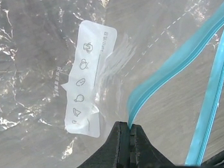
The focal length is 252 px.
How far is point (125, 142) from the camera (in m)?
0.114
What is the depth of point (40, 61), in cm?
26.4
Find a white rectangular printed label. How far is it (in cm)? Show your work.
Pixel: (87, 80)
Edge pixels: (76, 133), (96, 22)
Size in the image = √((96 − 76)² + (133 − 22)²) = 113 px
True size ≈ 13.5 cm
Distance from the camera = focal length × true size ÷ size in the image = 252 × 13.5 ÷ 113 = 30.1 cm
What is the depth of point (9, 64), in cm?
25.2
